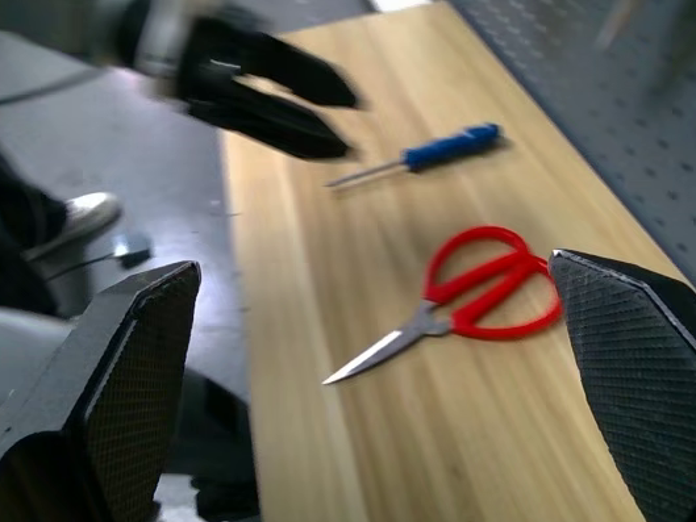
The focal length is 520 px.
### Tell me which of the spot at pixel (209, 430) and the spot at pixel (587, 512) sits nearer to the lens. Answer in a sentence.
The spot at pixel (587, 512) is in front.

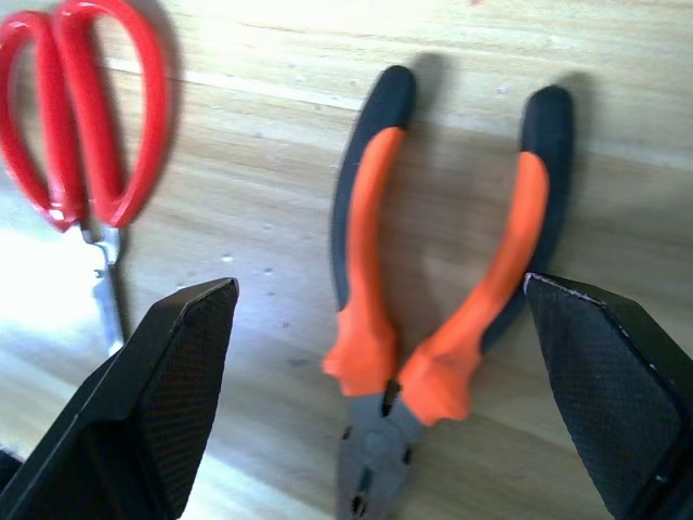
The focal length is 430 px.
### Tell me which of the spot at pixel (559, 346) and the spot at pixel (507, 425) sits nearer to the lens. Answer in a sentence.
The spot at pixel (559, 346) is in front.

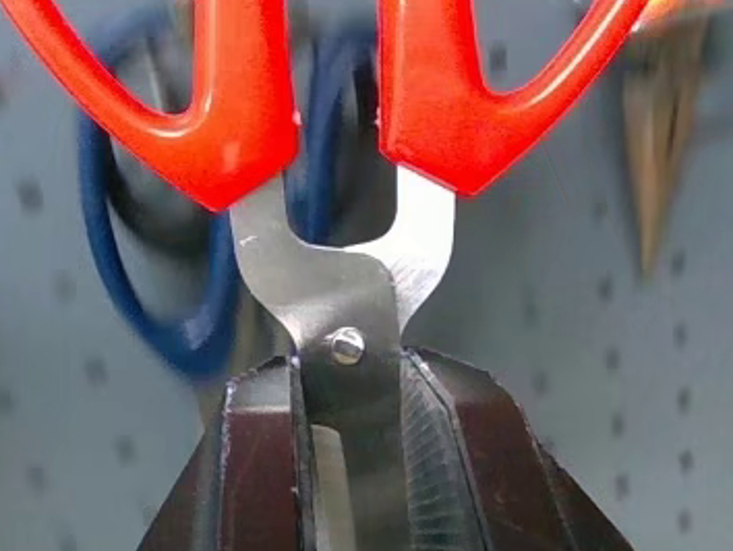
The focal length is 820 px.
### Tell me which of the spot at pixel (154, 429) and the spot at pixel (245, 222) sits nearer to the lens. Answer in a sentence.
The spot at pixel (245, 222) is in front.

